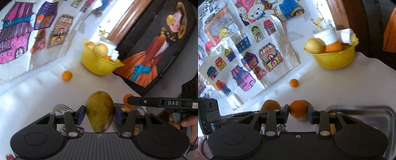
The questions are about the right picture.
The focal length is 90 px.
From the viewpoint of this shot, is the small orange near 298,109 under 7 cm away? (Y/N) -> N
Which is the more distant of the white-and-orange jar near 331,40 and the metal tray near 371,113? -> the white-and-orange jar
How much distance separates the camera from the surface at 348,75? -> roughly 29.0 cm
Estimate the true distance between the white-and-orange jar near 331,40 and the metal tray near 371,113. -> roughly 25.1 cm
